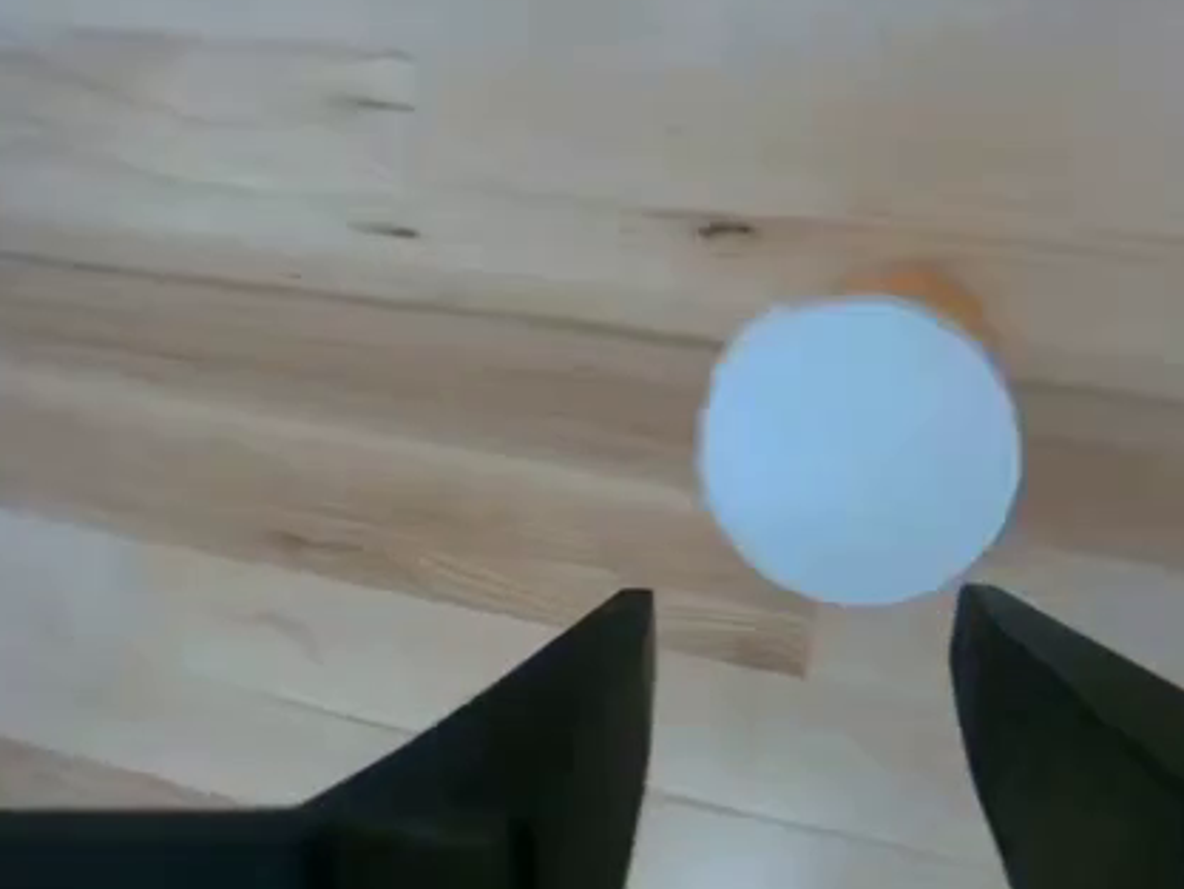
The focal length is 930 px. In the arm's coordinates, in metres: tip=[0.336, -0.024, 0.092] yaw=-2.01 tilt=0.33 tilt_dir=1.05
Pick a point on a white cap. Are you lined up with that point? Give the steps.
White cap: pixel (858, 424)
Where the gripper would land: (857, 547)
Gap right in the picture ≈ -0.001 m
Gap up in the picture ≈ 0.018 m
Picture right, in the arm's axes = (cos(yaw), sin(yaw)) = (cos(-2.01), sin(-2.01)) = (-0.425, -0.905)
Picture up, in the arm's axes = (-sin(yaw), cos(yaw)) = (0.905, -0.425)
Move = gap right · picture right + gap up · picture up = -0.001 · (-0.425, -0.905) + 0.018 · (0.905, -0.425) = (0.017, -0.007) m
Target = tip + move = (0.336, -0.024) + (0.017, -0.007) = (0.353, -0.031) m
Distance to move = √(0.017² + (-0.007)²) = 0.018 m
Lined up (within 0.02 m)? 0.018 < 0.02, so yes
